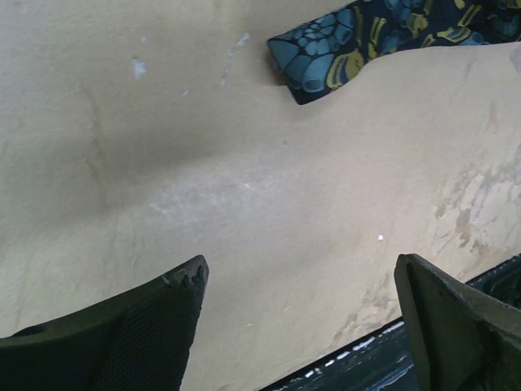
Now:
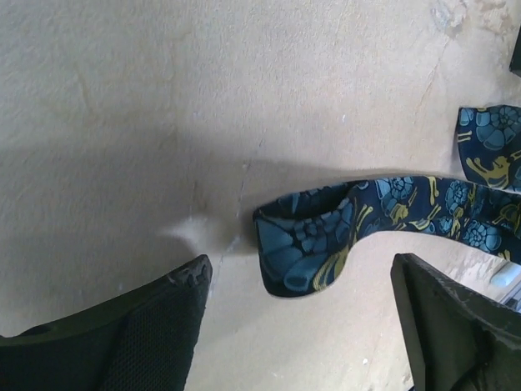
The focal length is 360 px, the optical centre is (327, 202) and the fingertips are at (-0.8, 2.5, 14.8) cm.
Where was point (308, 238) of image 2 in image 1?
[310, 43]
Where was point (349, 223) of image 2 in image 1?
[351, 28]
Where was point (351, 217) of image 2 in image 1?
[352, 22]
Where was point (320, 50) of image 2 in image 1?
out of view
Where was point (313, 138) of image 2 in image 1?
out of view
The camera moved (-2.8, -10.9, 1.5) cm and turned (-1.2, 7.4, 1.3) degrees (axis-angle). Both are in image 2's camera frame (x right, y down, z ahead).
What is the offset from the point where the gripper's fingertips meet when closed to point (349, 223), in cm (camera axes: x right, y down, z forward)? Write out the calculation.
In image 1: (351, 28)
Lens distortion: small
Without the rotation = (351, 28) rotated by (1.2, -7.4, -1.3) degrees = (300, 19)
Disparity in y = 19 - 223 = -204 px
Pixels from centre = 19 - 202 = -183 px
Depth = (focal length × move down - pixels from centre × move ahead) / disparity = (360 × (-10.9) - (-183) × 1.5) / (-204) = (-3924 - (-274.5)) / (-204) = -3649.5 / (-204) = 17.9 cm
Right of the camera = (x - centre x) × depth / focal length = (349 - 327) × 17.9 / 360 = 1.1 cm
Down from the camera = (y - centre y) × depth / focal length = (223 - 202) × 17.9 / 360 = 1.0 cm
Offset = (right, down, depth) - fingertips = (1.1, 1.0, 17.9) - (-0.8, 2.5, 14.8) = (1.9, -1.5, 3.1) cm
If I closed now, would that point be between the fingertips? no
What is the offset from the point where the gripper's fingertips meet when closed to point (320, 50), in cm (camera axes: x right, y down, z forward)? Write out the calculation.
In image 1: out of view, so can't triangulate
Estimated depth ≈ 16.7 cm
Right of the camera = (x - centre x) × depth / focal length = (320 - 327) × 16.7 / 360 = -0.3 cm
Down from the camera = (y - centre y) × depth / focal length = (50 - 202) × 16.7 / 360 = -7.1 cm
Offset = (right, down, depth) - fingertips = (-0.3, -7.1, 16.7) - (-0.8, 2.5, 14.8) = (0.5, -9.6, 1.9) cm
If I closed now, would that point be between the fingertips? no
